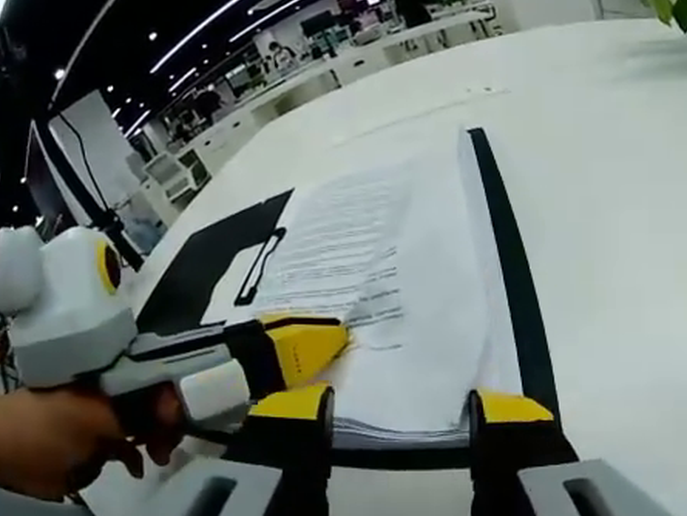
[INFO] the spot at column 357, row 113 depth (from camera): 59.3 cm
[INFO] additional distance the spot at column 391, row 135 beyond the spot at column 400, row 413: 28.4 cm
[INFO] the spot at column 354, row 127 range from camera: 52.3 cm
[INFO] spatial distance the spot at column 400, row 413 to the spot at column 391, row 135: 37.0 cm
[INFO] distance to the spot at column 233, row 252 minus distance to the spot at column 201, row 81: -450.3 cm
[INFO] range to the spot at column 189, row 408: 11.4 cm
